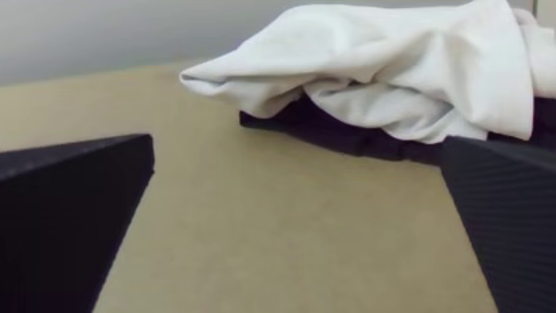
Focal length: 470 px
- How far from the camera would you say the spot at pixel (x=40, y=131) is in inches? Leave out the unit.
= 17
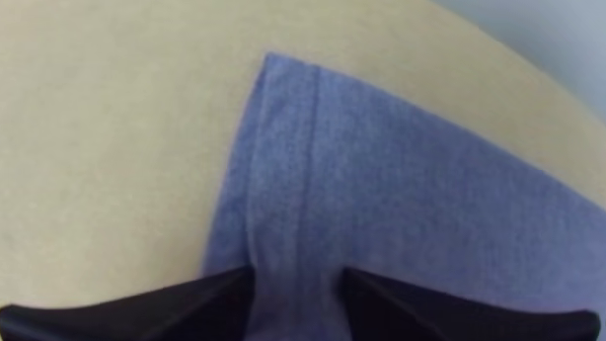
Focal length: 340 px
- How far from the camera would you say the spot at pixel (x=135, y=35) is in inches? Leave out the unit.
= 5
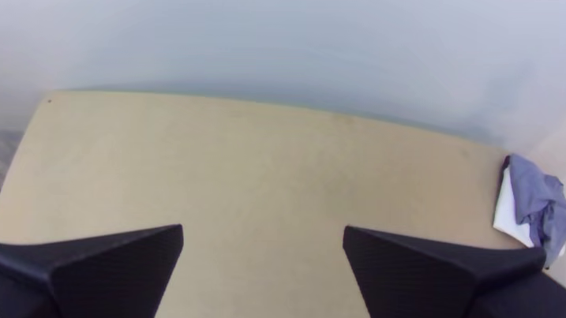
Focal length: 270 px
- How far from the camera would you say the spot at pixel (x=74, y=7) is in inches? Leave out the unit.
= 11
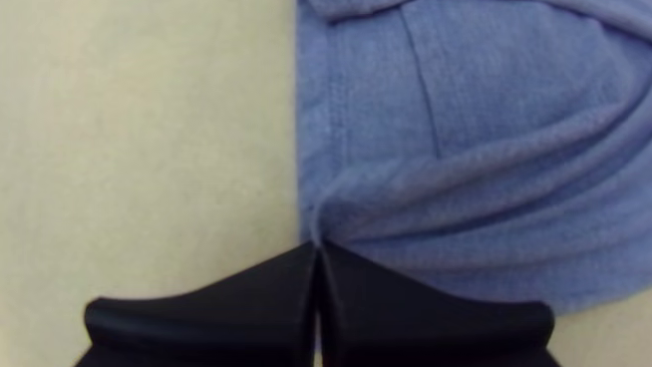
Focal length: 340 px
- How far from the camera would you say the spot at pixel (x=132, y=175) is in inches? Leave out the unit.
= 5
